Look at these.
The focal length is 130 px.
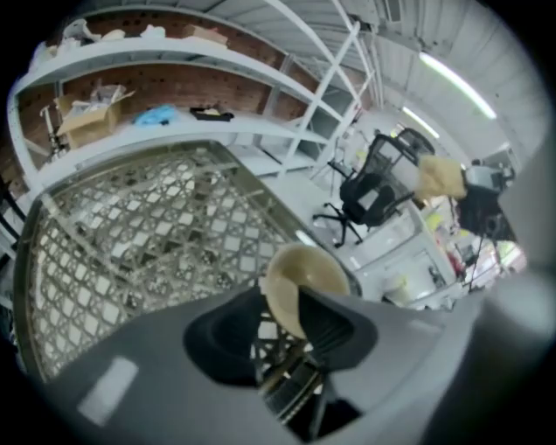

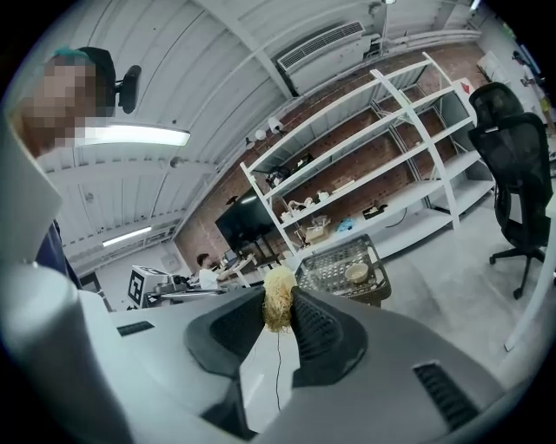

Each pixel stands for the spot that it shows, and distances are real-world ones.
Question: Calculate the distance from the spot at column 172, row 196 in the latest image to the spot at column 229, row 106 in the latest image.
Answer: 2.37 meters

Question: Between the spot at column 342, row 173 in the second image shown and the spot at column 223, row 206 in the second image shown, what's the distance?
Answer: 2.43 meters

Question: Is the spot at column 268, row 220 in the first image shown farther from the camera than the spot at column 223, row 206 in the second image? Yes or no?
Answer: No

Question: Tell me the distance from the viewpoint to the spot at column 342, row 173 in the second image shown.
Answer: 1.74 meters

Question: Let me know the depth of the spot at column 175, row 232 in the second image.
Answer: 3.78 meters

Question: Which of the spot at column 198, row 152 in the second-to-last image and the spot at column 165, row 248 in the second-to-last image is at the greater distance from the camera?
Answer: The spot at column 198, row 152 in the second-to-last image

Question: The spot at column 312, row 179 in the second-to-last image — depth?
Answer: 2.05 meters

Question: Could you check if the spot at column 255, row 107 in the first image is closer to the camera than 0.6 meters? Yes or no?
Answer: No

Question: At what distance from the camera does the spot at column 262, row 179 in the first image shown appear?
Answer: 1.51 meters

